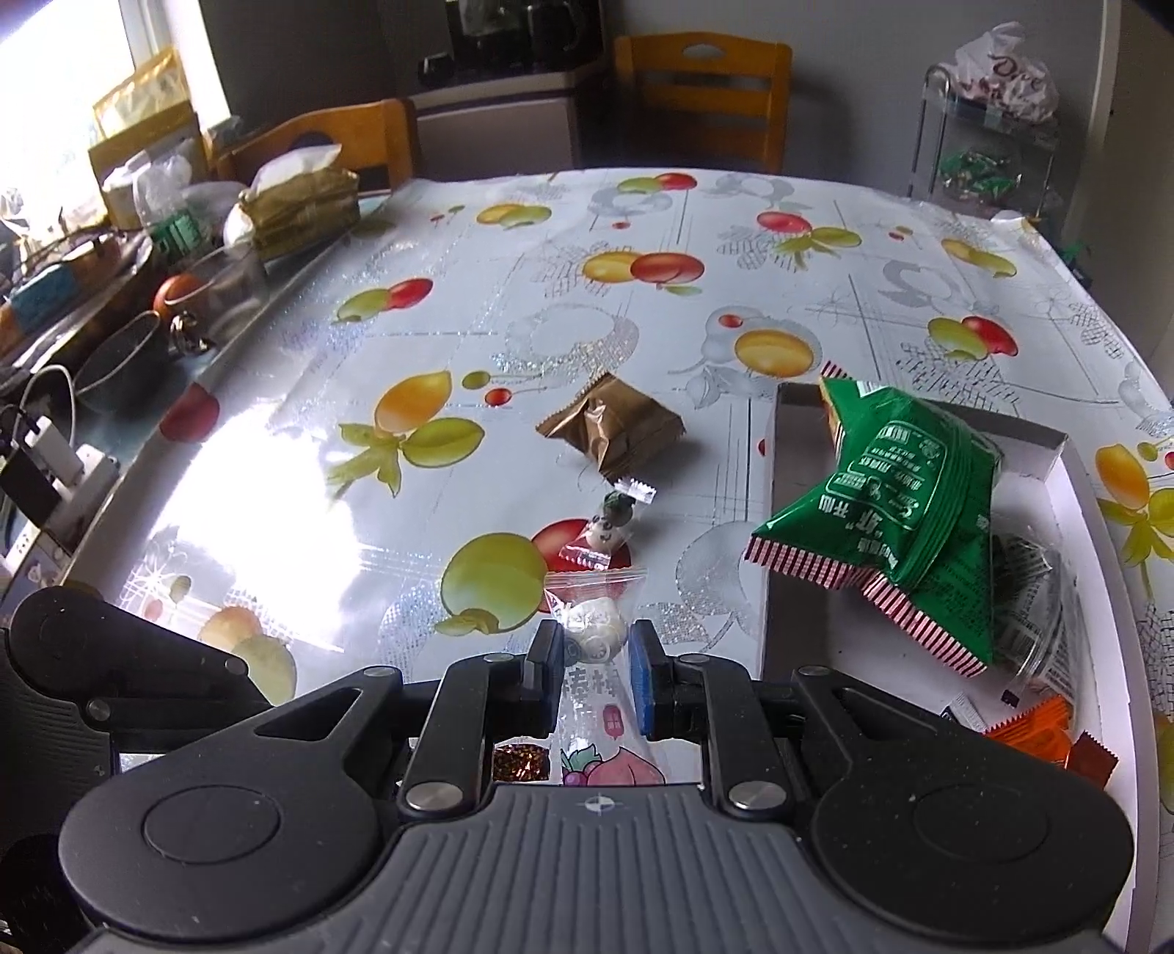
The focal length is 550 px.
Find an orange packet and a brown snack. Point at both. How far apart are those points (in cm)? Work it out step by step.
Orange packet: at (1037, 730), depth: about 15.8 cm
Brown snack: at (617, 425), depth: about 27.2 cm
Gap in the image plane: about 21.9 cm
Depth gap = 27.2 - 15.8 = 11.4 cm
Total distance = sqrt(gap in the image plane^2 + depth gap^2) = sqrt(21.9^2 + 11.4^2) = 24.7 cm
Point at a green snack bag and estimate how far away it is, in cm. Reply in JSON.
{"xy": [899, 525], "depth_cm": 17.9}
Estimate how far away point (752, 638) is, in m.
0.23
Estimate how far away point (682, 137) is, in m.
1.13
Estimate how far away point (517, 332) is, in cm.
38.3
